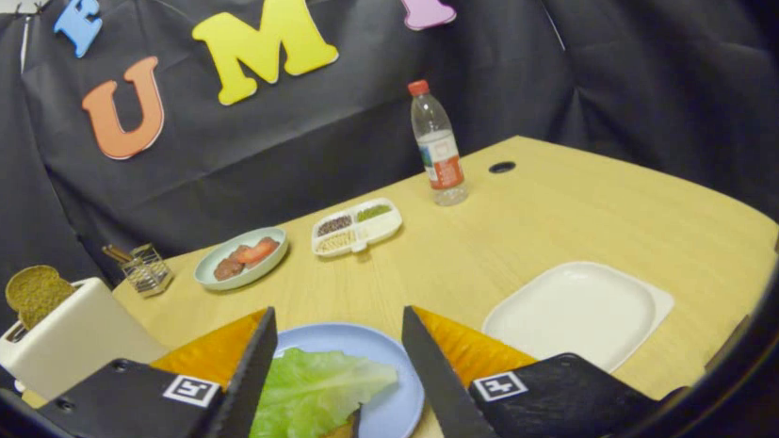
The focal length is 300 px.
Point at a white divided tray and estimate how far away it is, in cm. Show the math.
Pixel: (361, 234)
Edges: (312, 246), (398, 211)
Apparent size = √((398 - 312)² + (246 - 211)²) = 93 px
Real size ≈ 16.7 cm
Distance from the camera = focal length × real size / apparent size = 300 × 16.7 / 93 = 53.9 cm
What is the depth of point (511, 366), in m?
0.07
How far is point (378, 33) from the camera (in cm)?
75.8
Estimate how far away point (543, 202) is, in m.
0.39
